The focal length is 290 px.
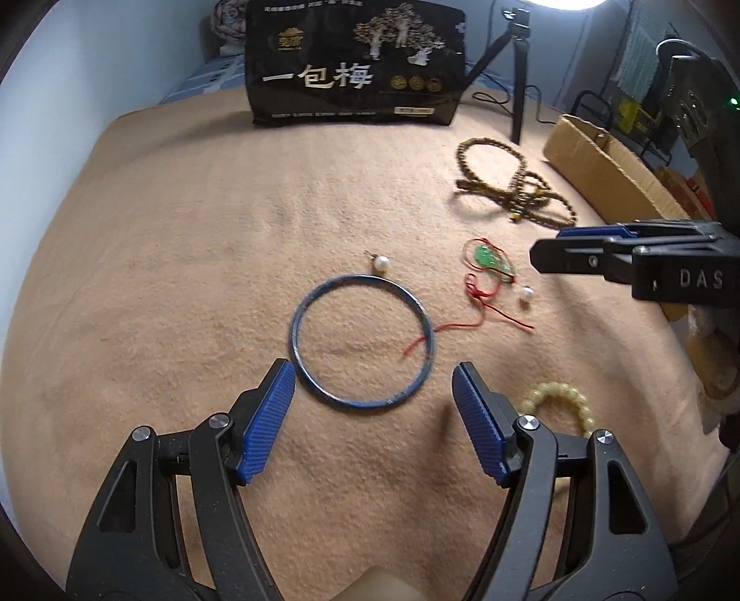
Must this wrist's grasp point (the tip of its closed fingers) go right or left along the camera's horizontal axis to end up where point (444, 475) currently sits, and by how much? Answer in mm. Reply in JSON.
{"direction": "right", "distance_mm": 33}

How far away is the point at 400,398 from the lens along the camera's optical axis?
121 mm

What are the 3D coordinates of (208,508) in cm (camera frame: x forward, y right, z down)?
(4.2, -3.6, 4.9)

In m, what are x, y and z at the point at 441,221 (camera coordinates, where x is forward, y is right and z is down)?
(0.188, 0.049, -0.048)

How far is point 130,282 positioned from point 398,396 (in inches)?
6.94

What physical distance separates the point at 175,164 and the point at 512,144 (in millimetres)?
381

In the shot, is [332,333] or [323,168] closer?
[332,333]

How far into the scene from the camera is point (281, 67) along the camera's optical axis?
0.207 metres

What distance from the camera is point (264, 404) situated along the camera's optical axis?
0.278ft

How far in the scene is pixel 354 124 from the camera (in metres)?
0.263

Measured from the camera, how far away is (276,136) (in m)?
0.238

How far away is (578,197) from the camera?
0.792ft

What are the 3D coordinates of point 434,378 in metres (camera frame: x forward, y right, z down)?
(0.128, 0.030, 0.041)

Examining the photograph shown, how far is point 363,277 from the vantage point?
15.5 cm

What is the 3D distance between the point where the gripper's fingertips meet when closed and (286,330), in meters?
0.044

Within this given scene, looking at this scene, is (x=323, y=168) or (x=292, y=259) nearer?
(x=292, y=259)

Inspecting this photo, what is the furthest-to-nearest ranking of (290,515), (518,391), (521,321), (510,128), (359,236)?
(510,128), (359,236), (521,321), (518,391), (290,515)

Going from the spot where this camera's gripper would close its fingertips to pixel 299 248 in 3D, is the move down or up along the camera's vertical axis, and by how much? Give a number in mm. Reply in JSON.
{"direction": "up", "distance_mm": 60}

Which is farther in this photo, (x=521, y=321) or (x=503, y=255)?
(x=503, y=255)

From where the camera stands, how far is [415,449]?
4.32 inches

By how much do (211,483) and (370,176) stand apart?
0.213 metres

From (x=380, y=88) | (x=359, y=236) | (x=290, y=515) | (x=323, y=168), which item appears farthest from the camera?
(x=380, y=88)

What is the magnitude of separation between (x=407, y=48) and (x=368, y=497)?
1.197ft

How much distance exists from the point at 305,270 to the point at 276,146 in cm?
14.9

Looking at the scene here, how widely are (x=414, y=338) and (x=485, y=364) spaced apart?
40 mm

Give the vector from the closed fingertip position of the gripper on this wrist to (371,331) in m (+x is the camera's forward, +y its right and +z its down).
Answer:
(0.008, 0.000, -0.015)

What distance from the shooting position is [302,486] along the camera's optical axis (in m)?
0.096
